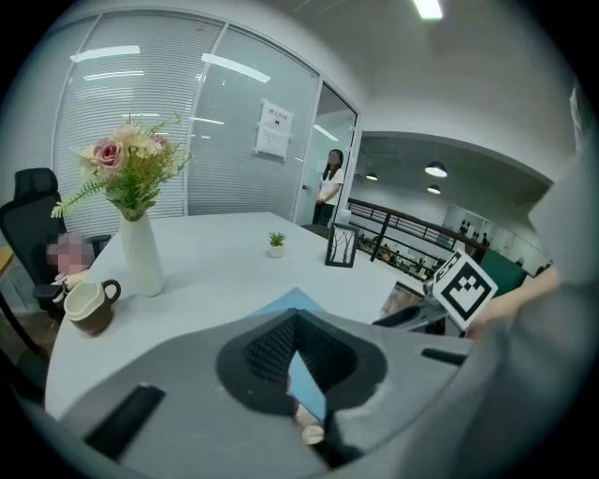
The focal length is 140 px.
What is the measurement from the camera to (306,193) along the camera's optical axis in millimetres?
2293

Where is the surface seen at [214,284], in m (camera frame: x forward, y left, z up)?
(0.311, 0.205, -0.113)

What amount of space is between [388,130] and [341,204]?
133.6cm

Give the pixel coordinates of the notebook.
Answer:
[297, 302]

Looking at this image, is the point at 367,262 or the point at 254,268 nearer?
the point at 254,268

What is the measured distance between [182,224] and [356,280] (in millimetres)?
840

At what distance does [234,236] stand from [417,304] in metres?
0.64

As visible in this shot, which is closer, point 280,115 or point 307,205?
point 280,115

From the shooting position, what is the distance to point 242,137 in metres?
0.93

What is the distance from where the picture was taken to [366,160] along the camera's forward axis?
4.28 metres

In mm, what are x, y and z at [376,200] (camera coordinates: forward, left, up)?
(4557, -2805, 1370)

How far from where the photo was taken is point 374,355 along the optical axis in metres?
0.04

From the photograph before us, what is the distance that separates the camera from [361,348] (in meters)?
0.05

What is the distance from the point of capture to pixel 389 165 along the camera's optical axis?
12.505 feet

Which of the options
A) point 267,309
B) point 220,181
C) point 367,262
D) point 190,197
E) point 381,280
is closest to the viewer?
point 267,309

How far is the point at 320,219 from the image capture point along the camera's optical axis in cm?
216.2

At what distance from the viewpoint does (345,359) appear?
0.176 feet

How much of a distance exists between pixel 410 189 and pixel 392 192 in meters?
0.59
